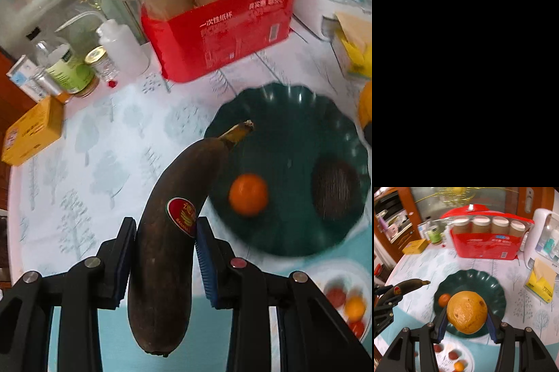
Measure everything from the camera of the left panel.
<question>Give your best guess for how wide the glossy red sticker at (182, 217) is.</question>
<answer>0.020 metres</answer>
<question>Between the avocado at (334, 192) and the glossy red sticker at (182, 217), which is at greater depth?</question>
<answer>the avocado</answer>
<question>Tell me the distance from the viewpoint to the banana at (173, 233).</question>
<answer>0.101 metres</answer>
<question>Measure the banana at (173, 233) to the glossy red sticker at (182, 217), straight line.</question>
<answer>0.011 metres</answer>
